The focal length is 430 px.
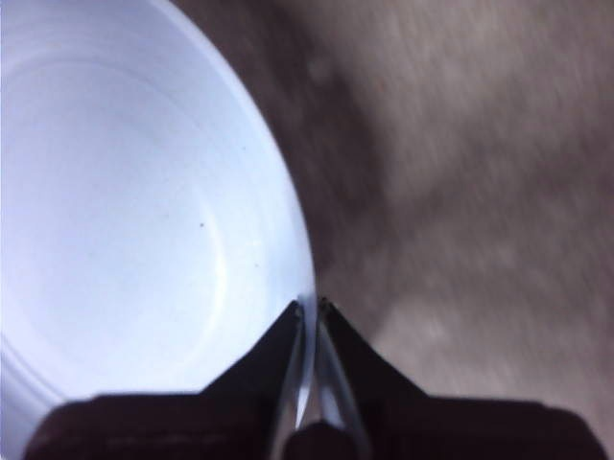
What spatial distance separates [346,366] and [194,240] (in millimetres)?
78

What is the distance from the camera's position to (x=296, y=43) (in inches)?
5.22

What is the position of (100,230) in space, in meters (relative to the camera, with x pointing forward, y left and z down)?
(0.154, 0.076, 0.001)

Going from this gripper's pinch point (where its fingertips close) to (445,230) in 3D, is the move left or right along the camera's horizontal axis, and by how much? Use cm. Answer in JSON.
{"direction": "right", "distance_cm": 4.0}

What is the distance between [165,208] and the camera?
0.483ft

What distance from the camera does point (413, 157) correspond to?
0.130 metres

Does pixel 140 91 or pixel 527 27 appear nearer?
pixel 527 27

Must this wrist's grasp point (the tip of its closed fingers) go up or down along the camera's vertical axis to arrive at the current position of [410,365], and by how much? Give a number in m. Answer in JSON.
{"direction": "down", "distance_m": 0.020}

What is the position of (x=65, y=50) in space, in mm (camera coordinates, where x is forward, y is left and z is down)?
(144, 82, -59)

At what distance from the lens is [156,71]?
0.454 feet

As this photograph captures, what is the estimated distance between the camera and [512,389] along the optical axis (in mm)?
136

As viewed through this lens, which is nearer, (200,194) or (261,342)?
(261,342)

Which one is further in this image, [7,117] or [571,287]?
[7,117]

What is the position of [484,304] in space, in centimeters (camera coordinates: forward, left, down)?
(13.3, -5.2, 2.3)

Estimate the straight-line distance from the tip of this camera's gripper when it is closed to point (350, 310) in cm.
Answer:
1.7

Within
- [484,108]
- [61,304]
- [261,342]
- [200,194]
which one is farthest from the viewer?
[61,304]

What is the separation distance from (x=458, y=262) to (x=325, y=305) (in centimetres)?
4.3

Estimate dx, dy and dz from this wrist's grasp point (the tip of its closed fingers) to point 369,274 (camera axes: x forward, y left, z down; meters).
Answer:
(0.007, -0.018, -0.011)

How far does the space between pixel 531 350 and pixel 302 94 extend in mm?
106

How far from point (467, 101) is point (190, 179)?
89mm

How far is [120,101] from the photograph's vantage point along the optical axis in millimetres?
143

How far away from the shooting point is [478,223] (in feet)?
0.424

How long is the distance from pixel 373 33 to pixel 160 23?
2.60 inches

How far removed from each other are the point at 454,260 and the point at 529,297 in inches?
0.94

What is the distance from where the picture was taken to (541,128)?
0.394 ft

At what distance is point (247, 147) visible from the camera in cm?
13.8

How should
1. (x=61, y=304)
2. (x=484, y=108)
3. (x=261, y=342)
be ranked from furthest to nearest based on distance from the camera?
(x=61, y=304) → (x=484, y=108) → (x=261, y=342)
